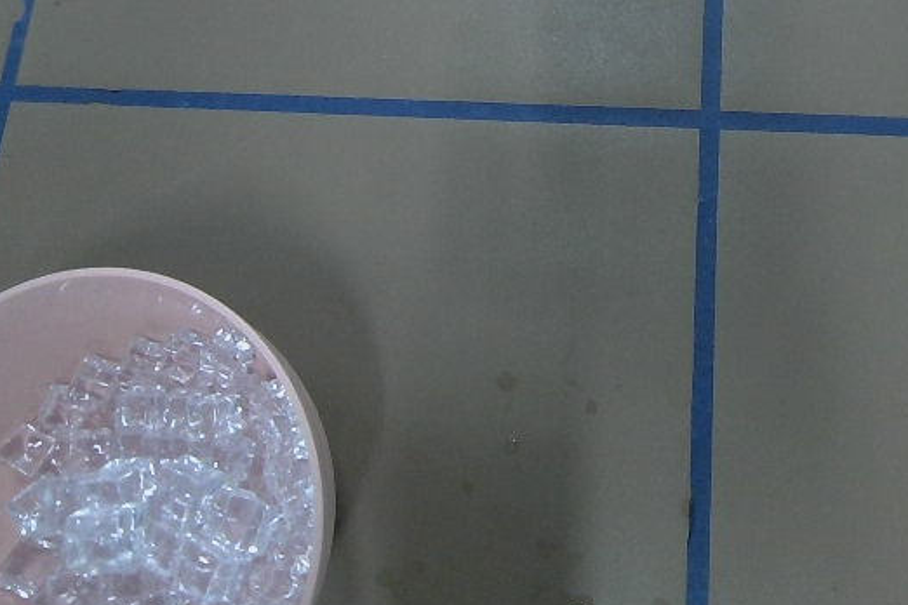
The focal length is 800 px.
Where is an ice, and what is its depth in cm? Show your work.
Pixel: (26, 451)
Edge pixels: (15, 467), (40, 429)
Size in pixels = sqrt((40 - 15)^2 + (467 - 429)^2) = 45 px
True size: about 2.0 cm
Distance from the camera = focal length * true size / size in pixels = 800 * 2.0 / 45 = 35.6 cm
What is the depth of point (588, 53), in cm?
43.9
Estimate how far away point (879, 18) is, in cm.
42.7
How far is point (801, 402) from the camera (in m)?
0.39
